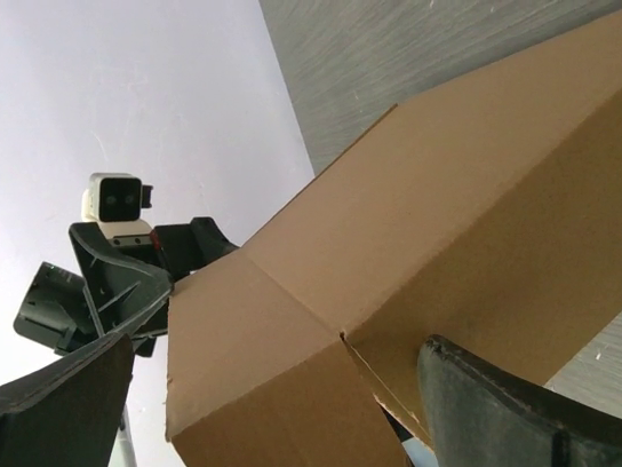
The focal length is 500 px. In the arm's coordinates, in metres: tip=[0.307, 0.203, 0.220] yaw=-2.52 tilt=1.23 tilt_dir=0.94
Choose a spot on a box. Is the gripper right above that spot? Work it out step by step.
Box: pixel (503, 211)
Going straight down, the gripper lands at: (315, 324)
Gap right in the image ~ -0.009 m, ignoring height (the point only appears right of the landing spot because of the viewpoint)
Gap up in the image ~ 0.017 m
Image right, in the arm's axes = (cos(yaw), sin(yaw)) = (cos(-2.52), sin(-2.52)) = (-0.813, -0.582)
Image up, in the arm's axes = (-sin(yaw), cos(yaw)) = (0.582, -0.813)
Move = gap right * image right + gap up * image up = -0.009 * (-0.813, -0.582) + 0.017 * (0.582, -0.813) = (0.017, -0.009) m
New position = tip + move = (0.307, 0.203) + (0.017, -0.009) = (0.324, 0.194) m
Distance to move = sqrt(0.017**2 + (-0.009)**2) = 0.019 m
Lined up (within 0.02 m)? 0.019 < 0.02, so yes
